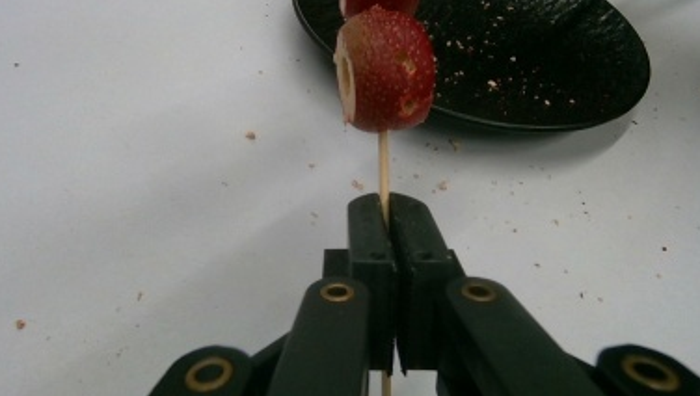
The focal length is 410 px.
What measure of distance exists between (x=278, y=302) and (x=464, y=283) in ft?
0.275

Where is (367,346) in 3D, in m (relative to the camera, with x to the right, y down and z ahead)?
(0.003, 0.022, 0.060)

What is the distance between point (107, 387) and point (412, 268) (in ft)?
0.337

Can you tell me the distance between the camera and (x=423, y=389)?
0.398 ft

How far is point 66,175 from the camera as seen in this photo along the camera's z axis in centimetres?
15.9

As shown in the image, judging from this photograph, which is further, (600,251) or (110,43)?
(110,43)

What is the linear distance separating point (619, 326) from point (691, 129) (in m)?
0.155

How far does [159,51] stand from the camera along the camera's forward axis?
0.214m

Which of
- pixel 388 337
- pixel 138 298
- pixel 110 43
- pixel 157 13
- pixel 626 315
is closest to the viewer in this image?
pixel 388 337

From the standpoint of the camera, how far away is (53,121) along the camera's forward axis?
0.176 metres

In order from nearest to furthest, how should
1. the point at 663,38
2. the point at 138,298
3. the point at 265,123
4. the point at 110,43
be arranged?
1. the point at 138,298
2. the point at 265,123
3. the point at 110,43
4. the point at 663,38

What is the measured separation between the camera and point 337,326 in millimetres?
62

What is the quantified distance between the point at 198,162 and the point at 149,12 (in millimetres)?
124

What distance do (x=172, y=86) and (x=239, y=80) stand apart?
3.3 cm

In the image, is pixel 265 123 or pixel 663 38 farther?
pixel 663 38

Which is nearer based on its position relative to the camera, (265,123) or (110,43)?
(265,123)

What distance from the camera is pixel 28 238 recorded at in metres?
0.141

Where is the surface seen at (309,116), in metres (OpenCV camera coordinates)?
(-0.020, -0.040, 0.199)

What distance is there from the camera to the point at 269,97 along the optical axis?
0.203 meters

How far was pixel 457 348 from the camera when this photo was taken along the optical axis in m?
0.066

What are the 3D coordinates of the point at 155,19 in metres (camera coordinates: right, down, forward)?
(-0.112, -0.103, 0.231)

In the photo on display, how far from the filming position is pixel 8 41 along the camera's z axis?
20.3 centimetres

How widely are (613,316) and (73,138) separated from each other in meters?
0.231
